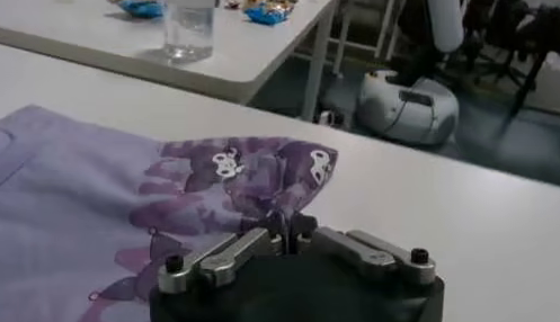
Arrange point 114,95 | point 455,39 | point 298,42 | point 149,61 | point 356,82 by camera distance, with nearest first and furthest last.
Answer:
1. point 114,95
2. point 149,61
3. point 298,42
4. point 455,39
5. point 356,82

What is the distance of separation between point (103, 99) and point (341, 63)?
2898mm

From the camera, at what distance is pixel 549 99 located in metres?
2.930

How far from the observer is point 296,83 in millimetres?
2566

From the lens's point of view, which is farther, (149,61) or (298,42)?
(298,42)

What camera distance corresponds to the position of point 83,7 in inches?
26.54

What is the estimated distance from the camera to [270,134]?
0.377 metres

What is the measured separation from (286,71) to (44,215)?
257.8 centimetres

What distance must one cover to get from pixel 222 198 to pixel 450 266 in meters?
0.167

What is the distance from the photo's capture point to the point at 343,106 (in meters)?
2.385

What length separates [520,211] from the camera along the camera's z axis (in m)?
0.320

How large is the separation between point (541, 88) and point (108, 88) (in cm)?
371.3

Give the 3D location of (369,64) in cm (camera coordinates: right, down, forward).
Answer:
(76.5, -82.5, 317.4)

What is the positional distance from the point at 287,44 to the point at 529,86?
2573 millimetres

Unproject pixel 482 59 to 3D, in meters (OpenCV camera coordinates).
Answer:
(1.926, -0.968, 3.445)

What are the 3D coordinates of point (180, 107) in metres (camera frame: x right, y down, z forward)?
(-0.105, -0.057, 0.403)

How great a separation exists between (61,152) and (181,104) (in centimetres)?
13.4

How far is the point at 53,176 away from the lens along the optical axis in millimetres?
285

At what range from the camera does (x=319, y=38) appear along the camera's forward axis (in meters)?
1.572

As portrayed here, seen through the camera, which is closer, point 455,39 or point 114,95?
point 114,95

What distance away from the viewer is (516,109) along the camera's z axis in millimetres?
2636

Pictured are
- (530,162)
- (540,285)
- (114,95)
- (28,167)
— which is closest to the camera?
(540,285)

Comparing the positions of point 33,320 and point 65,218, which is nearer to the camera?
point 33,320
